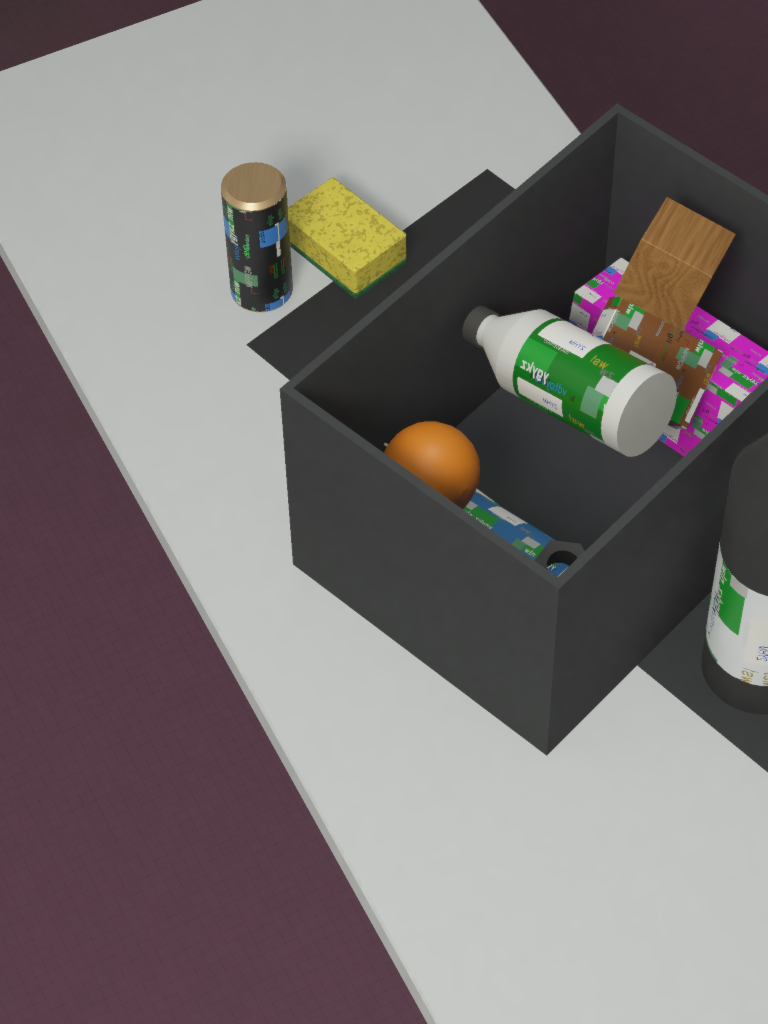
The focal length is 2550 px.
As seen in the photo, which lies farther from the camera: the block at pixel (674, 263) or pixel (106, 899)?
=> pixel (106, 899)
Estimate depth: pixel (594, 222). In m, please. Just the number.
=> 2.1
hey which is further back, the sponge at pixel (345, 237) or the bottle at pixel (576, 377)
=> sponge
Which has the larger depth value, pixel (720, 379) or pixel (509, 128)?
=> pixel (509, 128)
